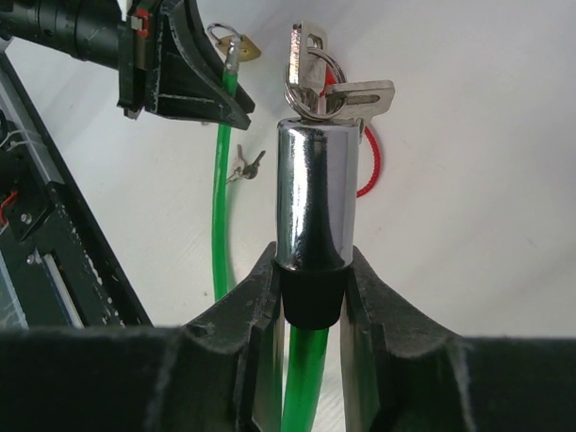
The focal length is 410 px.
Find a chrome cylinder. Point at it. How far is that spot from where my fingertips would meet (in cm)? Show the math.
Where the fingertips would meet: at (315, 252), depth ≈ 14.9 cm
Chrome cylinder: at (318, 144), depth ≈ 10.0 cm
Forward = object depth − fingertip depth = 10.0 − 14.9 = -4.9 cm
Right of the fingertips ≈ 0.1 cm
Down from the fingertips ≈ -3.2 cm
Total distance = √(forward² + right² + down²) = √((-4.9)² + 0.1² + (-3.2)²) = 5.9 cm
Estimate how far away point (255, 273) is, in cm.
11.0
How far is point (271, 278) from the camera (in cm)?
10.5
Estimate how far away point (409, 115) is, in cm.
35.4
